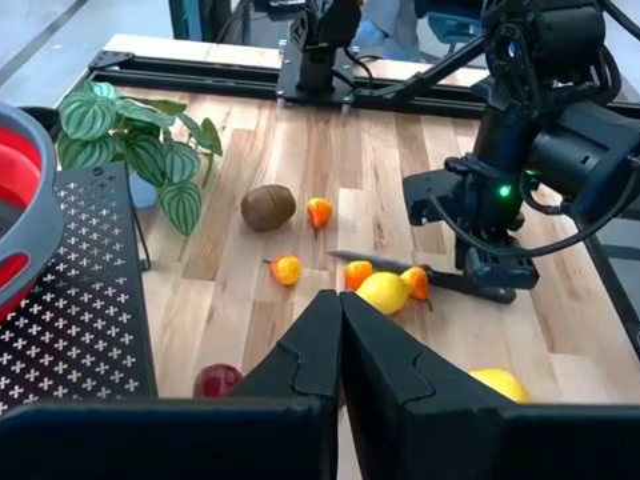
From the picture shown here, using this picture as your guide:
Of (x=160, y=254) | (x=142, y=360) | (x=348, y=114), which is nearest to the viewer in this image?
(x=142, y=360)

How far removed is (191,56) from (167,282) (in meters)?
0.503

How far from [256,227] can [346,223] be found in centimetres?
11.4

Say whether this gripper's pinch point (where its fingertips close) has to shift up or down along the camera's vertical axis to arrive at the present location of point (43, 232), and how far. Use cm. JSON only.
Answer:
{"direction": "up", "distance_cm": 2.4}

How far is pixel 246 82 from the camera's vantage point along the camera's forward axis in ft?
2.388

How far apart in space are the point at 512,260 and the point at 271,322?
0.235 m

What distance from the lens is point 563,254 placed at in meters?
0.549

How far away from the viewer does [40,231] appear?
216 millimetres

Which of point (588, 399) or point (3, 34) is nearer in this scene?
point (588, 399)

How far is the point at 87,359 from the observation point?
25.7 centimetres

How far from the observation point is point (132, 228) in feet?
1.082

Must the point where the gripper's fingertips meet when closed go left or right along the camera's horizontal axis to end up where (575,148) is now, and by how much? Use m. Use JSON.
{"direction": "right", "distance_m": 0.190}

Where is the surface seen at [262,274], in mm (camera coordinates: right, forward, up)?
(-66, 482, -38)

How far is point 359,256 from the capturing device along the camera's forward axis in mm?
512

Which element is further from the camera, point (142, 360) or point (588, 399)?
point (588, 399)

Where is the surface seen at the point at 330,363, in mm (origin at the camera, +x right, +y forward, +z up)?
(2, 70, -20)

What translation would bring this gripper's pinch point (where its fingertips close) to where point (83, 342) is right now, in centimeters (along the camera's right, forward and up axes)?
(-15.5, 15.5, -4.5)

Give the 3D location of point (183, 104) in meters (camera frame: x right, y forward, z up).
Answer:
(-0.183, 0.570, 0.181)

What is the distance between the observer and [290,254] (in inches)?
19.90

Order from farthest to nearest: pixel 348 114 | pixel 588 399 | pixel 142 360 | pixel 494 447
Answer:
pixel 348 114 → pixel 588 399 → pixel 142 360 → pixel 494 447

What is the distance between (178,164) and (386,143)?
0.333 metres

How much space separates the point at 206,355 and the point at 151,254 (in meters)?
0.147

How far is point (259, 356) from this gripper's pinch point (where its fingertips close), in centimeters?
32.7

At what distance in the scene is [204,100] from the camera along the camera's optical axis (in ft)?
2.302

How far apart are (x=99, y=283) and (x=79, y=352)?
0.173 ft

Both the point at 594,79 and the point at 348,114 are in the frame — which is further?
the point at 348,114

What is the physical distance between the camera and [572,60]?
0.334 metres
